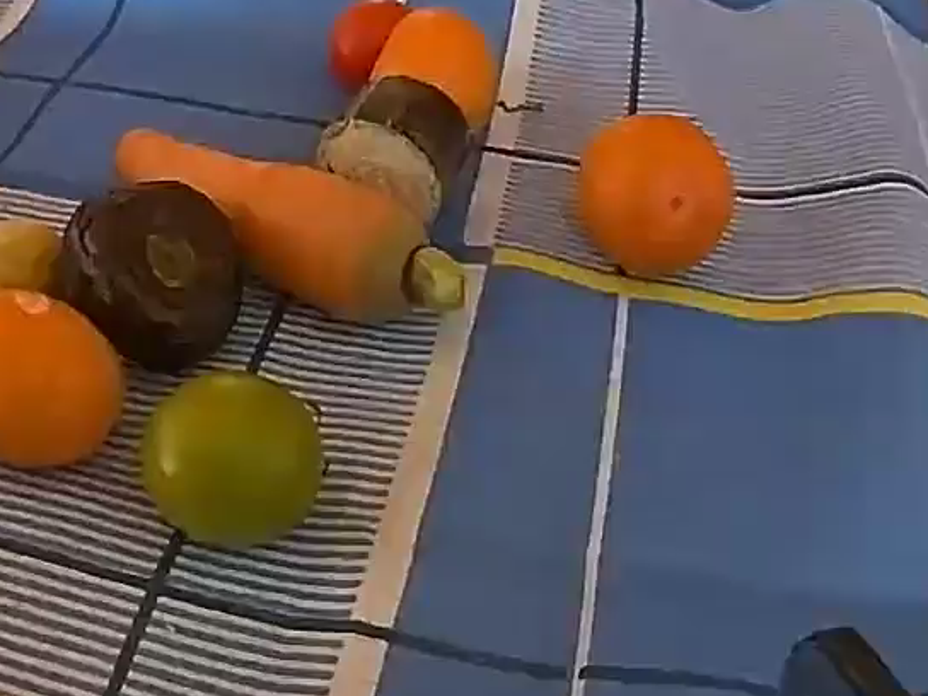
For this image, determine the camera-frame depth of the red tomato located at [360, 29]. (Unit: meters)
Around 0.297 meters
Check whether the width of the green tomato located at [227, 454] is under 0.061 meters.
Yes
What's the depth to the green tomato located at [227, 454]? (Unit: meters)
Around 0.182 meters
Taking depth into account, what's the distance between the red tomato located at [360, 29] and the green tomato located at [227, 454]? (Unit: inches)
Around 6.3 inches
